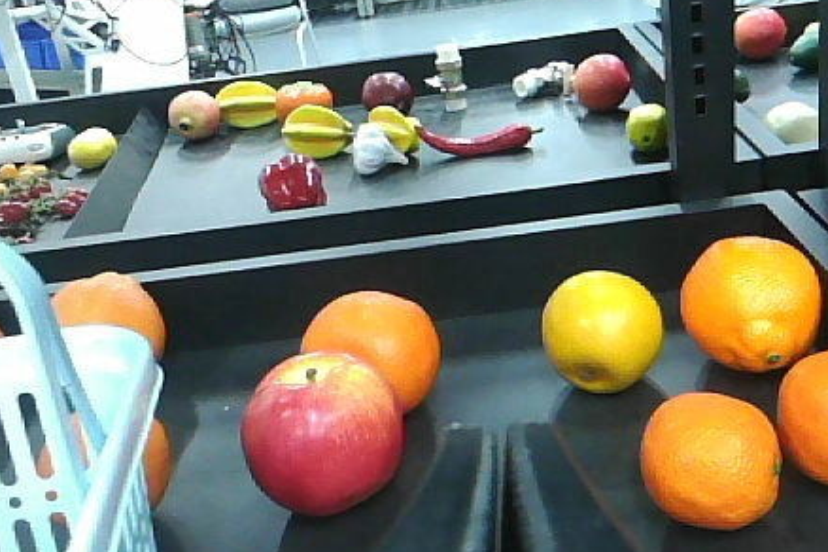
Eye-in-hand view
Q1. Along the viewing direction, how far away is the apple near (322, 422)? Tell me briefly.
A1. The apple near (322, 422) lies at roughly 53.1 cm from the camera.

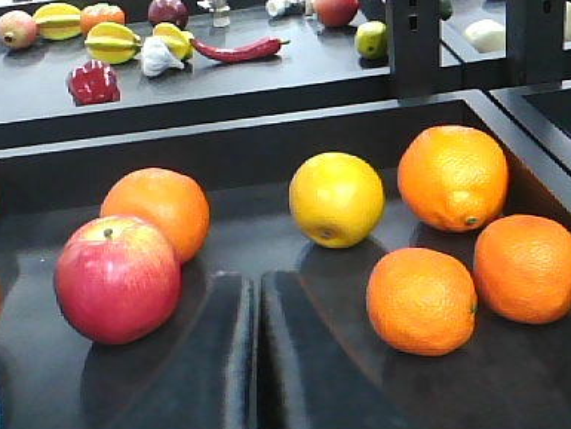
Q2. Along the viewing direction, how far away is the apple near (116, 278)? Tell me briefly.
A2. The apple near (116, 278) lies at roughly 52.9 cm from the camera.

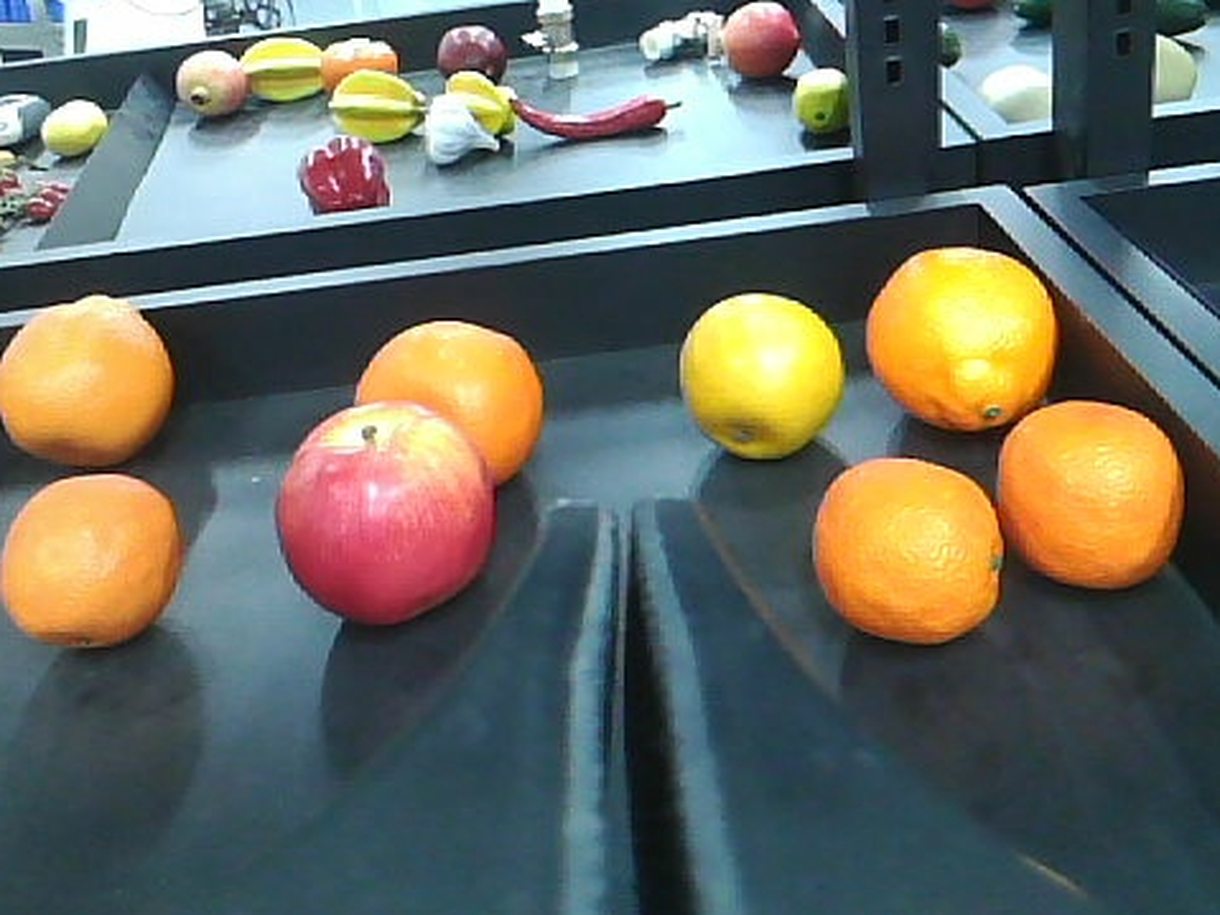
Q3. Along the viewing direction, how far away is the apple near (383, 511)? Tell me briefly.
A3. The apple near (383, 511) lies at roughly 52.9 cm from the camera.

